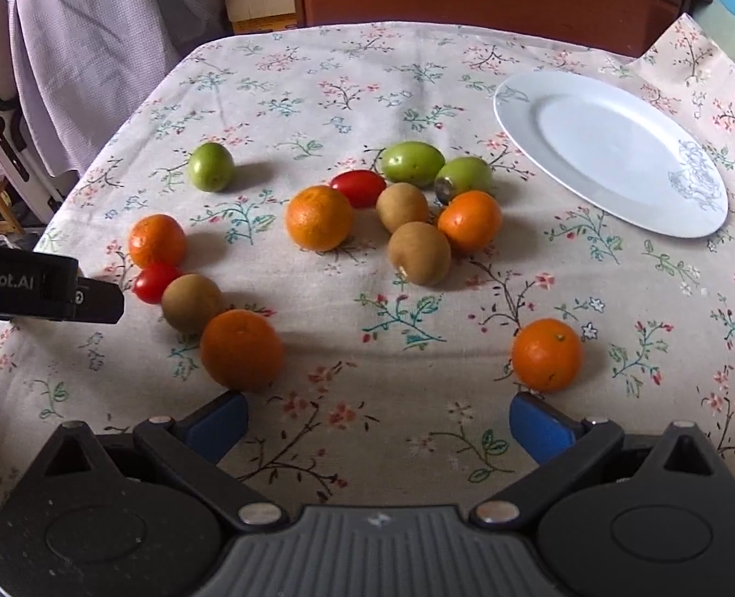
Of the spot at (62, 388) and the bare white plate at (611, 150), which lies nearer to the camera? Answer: The spot at (62, 388)
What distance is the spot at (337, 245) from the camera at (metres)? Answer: 0.194 metres
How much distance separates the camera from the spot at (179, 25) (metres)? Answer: 0.439 metres
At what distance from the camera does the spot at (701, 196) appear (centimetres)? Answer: 21.8 centimetres
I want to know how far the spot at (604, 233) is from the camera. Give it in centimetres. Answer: 20.7 centimetres
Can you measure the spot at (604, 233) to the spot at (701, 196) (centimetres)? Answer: 11.6 centimetres
